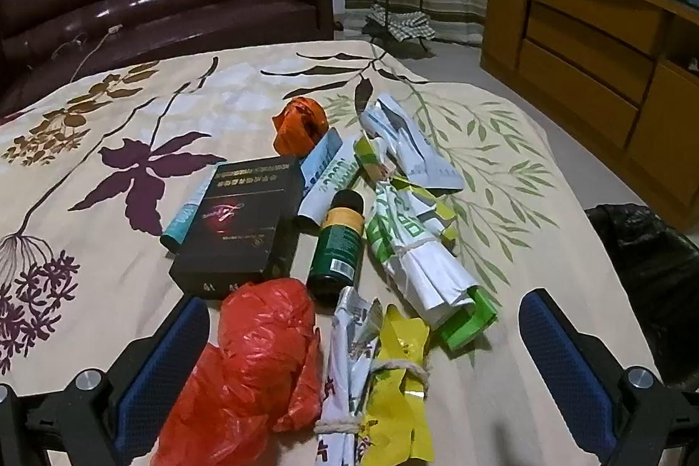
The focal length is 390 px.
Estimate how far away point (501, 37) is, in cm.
171.6
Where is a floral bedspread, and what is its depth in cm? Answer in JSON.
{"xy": [45, 171], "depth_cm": 27.6}
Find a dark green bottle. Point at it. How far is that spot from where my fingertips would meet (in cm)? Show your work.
Where the fingertips would meet: at (361, 291), depth ≈ 13.1 cm
Dark green bottle: at (339, 247), depth ≈ 19.2 cm
Ahead = object depth − fingertip depth = 19.2 − 13.1 = 6.1 cm
Right of the fingertips ≈ -1.2 cm
Down from the fingertips ≈ -0.7 cm
Total distance = √(ahead² + right² + down²) = √(6.1² + (-1.2)² + (-0.7)²) = 6.3 cm
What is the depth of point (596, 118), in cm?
128.8
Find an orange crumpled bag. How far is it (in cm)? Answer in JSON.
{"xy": [299, 124], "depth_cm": 26.5}
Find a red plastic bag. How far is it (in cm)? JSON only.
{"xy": [245, 384], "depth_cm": 11.9}
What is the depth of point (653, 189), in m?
1.08
